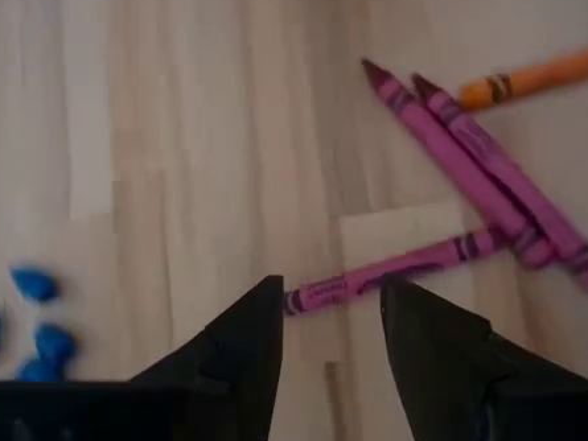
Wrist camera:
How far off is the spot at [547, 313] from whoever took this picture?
12.6 cm

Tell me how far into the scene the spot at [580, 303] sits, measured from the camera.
12.3 cm

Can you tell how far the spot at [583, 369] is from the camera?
12.1 cm

